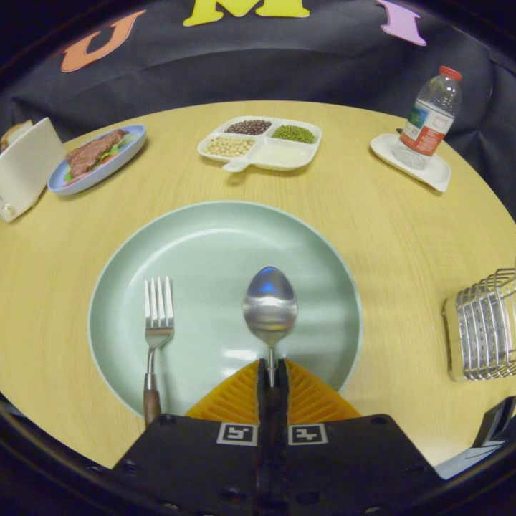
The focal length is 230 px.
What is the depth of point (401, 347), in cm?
15.1
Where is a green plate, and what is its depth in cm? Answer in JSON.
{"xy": [317, 251], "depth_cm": 17.6}
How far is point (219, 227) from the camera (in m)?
0.191
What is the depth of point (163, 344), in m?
0.140
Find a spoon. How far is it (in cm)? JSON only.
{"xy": [270, 307], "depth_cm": 15.4}
